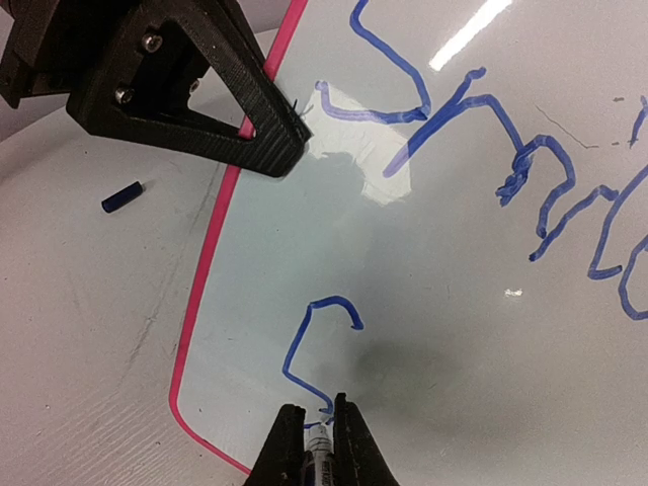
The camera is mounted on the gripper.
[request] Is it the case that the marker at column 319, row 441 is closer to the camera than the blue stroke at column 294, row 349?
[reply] Yes
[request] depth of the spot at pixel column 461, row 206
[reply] 11 cm
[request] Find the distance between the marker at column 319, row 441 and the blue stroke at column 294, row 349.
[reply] 6 cm
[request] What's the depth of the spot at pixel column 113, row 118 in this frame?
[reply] 10 cm
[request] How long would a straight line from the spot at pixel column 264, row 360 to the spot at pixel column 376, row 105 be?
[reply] 12 cm
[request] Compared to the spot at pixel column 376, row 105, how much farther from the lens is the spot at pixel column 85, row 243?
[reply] 16 cm
